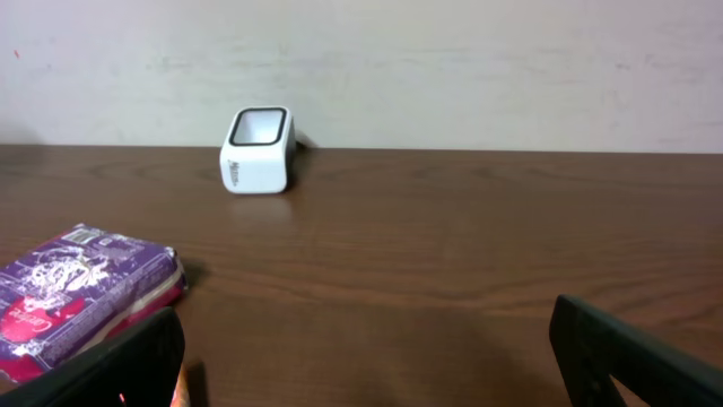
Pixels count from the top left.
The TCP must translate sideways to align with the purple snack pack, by 0.201 m to the left.
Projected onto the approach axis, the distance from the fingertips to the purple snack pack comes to 0.157 m.
